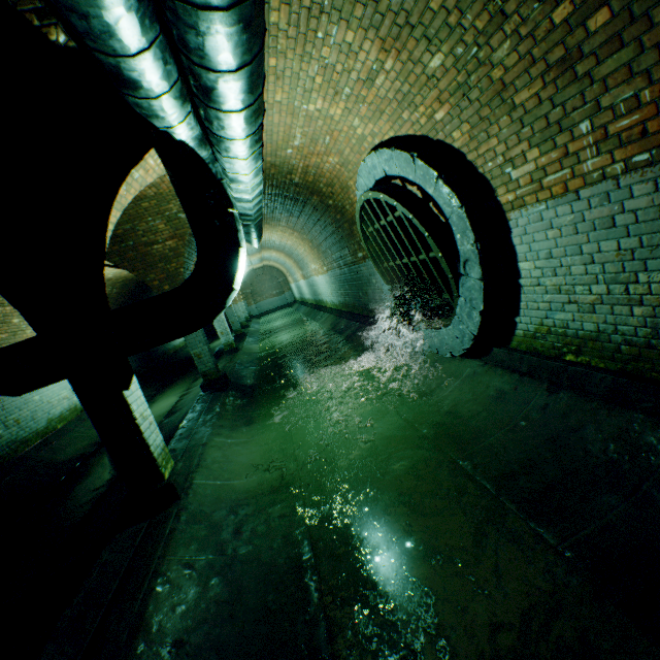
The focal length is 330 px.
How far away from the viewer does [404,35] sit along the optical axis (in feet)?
9.98

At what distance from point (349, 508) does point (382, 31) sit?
4728 mm

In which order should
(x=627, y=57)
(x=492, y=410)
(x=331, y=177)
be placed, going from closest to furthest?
(x=627, y=57), (x=492, y=410), (x=331, y=177)

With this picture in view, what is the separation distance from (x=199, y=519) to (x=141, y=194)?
561cm

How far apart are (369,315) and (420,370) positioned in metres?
4.29

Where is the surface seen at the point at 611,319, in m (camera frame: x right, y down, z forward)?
(2.44, -0.09, 2.87)

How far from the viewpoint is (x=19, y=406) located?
28.0 feet

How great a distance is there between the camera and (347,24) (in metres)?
3.14

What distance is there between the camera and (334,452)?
184 inches

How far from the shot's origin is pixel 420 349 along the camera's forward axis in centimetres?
637

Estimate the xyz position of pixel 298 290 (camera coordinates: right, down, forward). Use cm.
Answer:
(-254, -320, 2662)

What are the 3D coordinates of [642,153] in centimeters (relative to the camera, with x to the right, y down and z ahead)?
(210, -119, 221)

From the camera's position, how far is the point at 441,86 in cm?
329

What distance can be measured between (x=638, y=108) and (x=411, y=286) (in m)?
3.88

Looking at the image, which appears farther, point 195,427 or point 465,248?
point 195,427

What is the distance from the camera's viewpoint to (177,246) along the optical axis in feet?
25.4

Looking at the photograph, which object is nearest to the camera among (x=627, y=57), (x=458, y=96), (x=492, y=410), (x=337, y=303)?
(x=627, y=57)

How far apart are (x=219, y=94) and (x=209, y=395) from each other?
23.1ft

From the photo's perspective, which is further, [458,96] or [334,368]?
[334,368]

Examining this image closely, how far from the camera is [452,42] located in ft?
9.40

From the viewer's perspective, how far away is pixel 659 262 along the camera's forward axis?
93.4 inches

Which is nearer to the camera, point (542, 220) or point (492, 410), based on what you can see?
point (542, 220)

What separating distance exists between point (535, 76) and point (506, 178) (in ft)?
2.90
